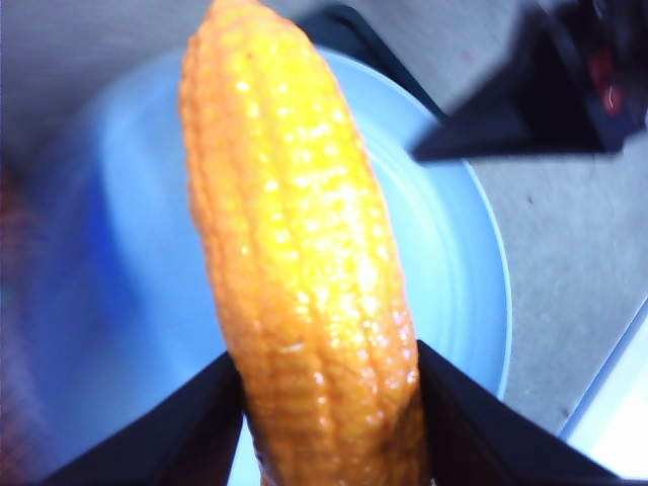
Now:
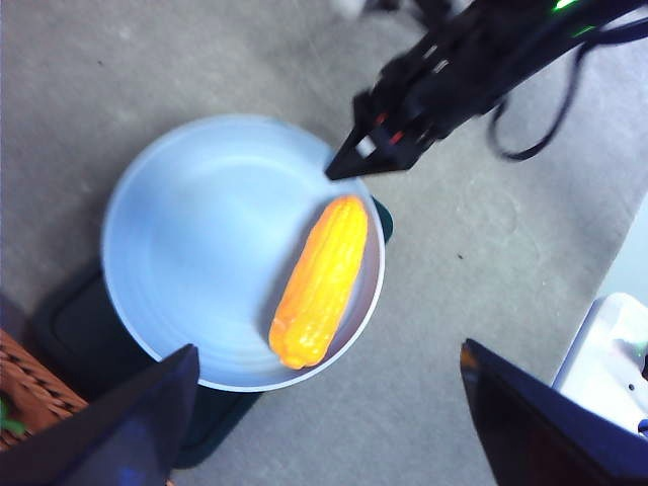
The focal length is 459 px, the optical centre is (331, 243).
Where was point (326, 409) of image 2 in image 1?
hidden
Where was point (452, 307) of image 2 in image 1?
[514, 253]
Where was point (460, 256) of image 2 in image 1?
[529, 199]
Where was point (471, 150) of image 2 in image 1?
hidden
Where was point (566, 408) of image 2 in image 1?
on the gripper
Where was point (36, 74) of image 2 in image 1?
out of view
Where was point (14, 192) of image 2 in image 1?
[23, 29]
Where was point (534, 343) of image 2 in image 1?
[598, 308]
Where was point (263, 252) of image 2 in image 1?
hidden
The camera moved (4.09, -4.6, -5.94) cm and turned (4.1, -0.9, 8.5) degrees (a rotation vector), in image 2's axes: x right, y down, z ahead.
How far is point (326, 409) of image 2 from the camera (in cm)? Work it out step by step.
In image 1: hidden, so can't triangulate
Depth ≈ 36.0 cm
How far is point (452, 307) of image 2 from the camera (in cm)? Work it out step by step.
In image 1: (514, 253)
Lens distortion: small
Corrected for the turn = (514, 253) rotated by (-4.1, 0.9, -8.5) degrees = (525, 258)
Shift in x = 525 − 452 = 73 px
Pixels from centre = 525 − 331 = 194 px
Depth = (focal length × move right − pixels from centre × move ahead) / shift = (459 × 4.09 − 194 × (-5.94)) / 73 = (1877.31 − (-1152.36)) / 73 = 3029.67 / 73 = 41.5 cm
